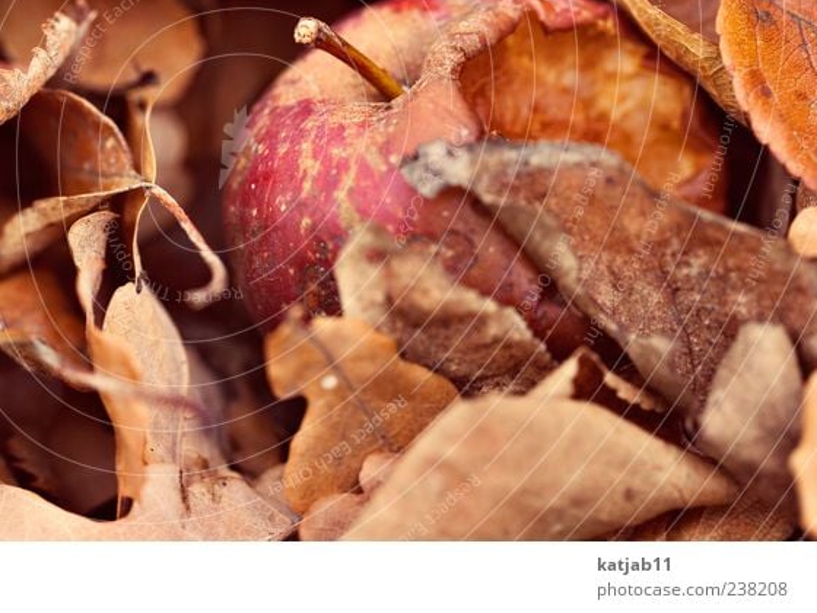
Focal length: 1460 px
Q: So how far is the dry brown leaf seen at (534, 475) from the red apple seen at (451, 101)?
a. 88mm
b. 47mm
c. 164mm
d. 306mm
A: b
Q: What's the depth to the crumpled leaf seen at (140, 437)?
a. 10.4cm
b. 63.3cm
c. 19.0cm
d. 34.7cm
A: c
